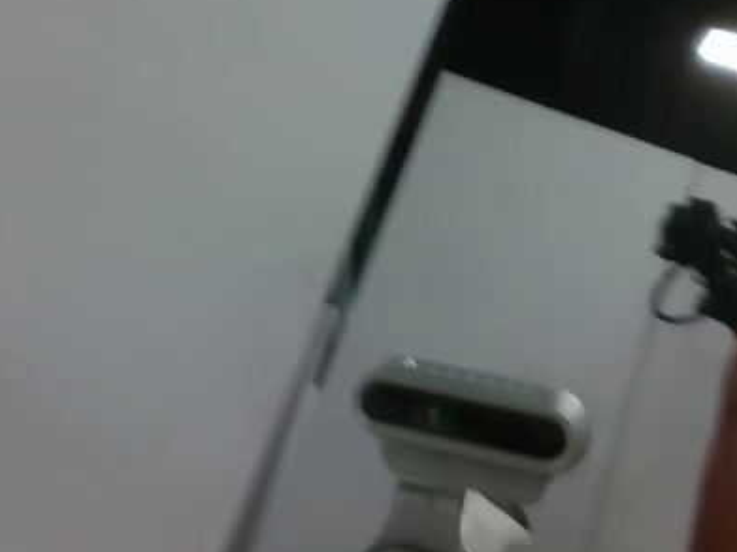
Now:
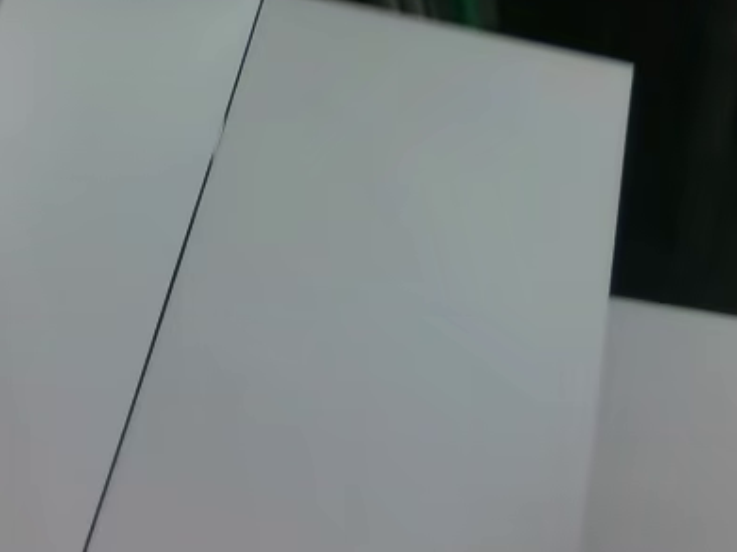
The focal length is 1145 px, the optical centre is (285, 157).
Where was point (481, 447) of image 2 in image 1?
[267, 163]
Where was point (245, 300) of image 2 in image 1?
out of view
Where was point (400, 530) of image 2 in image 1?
[172, 221]
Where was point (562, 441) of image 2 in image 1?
[343, 172]
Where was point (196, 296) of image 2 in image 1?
out of view
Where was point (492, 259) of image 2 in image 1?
out of view
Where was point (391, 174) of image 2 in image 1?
out of view
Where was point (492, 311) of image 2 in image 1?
[310, 44]
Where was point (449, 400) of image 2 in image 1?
[248, 116]
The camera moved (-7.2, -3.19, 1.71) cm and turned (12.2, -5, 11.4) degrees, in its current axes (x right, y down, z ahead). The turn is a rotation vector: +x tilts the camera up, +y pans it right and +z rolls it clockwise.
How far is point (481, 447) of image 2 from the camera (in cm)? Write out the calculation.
Match in image 1: (267, 163)
Lens distortion: small
Corrected for the turn = (267, 163) rotated by (-12.2, 5, -11.4) degrees = (394, 403)
Parallax in x = 394 - 481 = -87 px
Pixels from centre = 394 - 285 = 109 px
Depth = (focal length · move right - pixels from centre · move ahead) / parallax = (1145 · (-7.2) - 109 · 1.71) / (-87) = (-8244 - 186.39) / (-87) = -8430.39 / (-87) = 96.9 cm
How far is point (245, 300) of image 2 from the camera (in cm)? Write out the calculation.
Match in image 1: out of view, so can't triangulate
Estimated depth ≈ 102.3 cm
